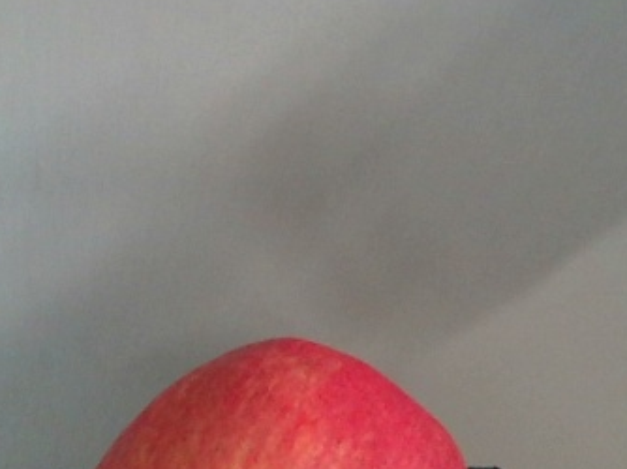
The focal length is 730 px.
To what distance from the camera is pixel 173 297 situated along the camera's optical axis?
0.239 m

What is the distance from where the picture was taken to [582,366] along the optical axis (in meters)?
0.257

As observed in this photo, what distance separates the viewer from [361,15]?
21.4 centimetres

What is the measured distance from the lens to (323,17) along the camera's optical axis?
213 mm

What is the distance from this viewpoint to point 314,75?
218 millimetres

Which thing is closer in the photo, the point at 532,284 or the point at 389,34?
the point at 389,34

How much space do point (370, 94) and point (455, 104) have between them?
0.087 feet

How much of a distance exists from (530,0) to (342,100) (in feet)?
0.208

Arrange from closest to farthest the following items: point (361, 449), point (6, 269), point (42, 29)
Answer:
point (361, 449) → point (42, 29) → point (6, 269)

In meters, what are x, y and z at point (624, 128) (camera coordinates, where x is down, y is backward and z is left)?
(-0.034, -0.229, -0.099)

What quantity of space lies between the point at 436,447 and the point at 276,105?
0.119 metres

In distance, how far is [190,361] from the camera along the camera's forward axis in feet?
0.811

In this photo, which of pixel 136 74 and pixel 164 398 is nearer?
pixel 164 398

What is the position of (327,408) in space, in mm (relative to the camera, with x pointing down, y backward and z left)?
(31, -131, -3)

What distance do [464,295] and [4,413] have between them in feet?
0.531

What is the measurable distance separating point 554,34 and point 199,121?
0.111 m

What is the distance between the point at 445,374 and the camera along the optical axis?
10.02 inches

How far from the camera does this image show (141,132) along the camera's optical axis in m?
0.221

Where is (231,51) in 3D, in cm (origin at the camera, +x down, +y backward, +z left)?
(-5.4, -21.5, 2.4)

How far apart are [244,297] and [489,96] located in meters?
0.101

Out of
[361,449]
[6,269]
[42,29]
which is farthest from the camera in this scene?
[6,269]

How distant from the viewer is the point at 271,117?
0.222 meters
